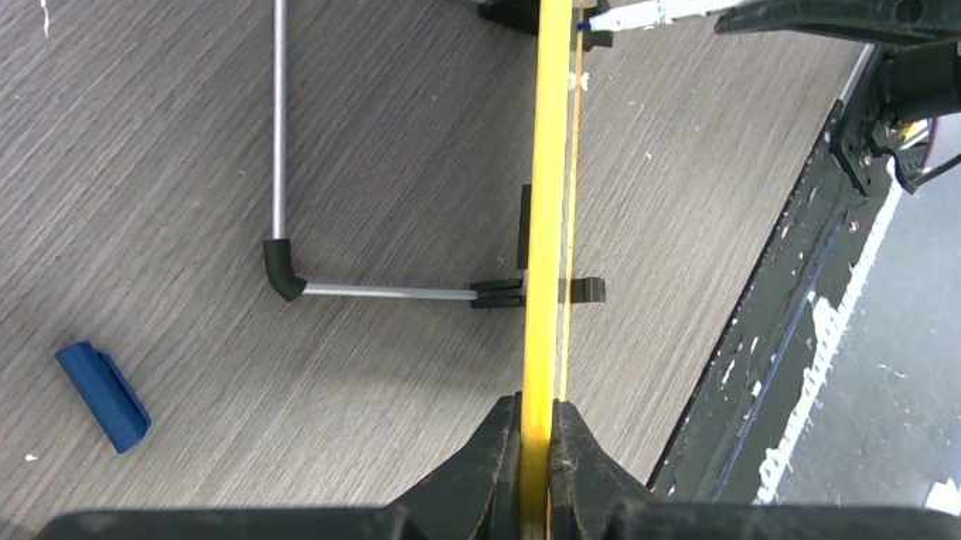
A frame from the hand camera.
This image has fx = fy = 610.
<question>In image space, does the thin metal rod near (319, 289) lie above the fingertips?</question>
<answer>Yes.</answer>
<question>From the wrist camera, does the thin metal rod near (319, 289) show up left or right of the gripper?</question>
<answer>It's left for the thin metal rod near (319, 289).</answer>
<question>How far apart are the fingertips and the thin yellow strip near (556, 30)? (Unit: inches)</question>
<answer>Something like 3 inches.</answer>
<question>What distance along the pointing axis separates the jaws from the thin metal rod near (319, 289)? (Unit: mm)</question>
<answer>105 millimeters more.</answer>
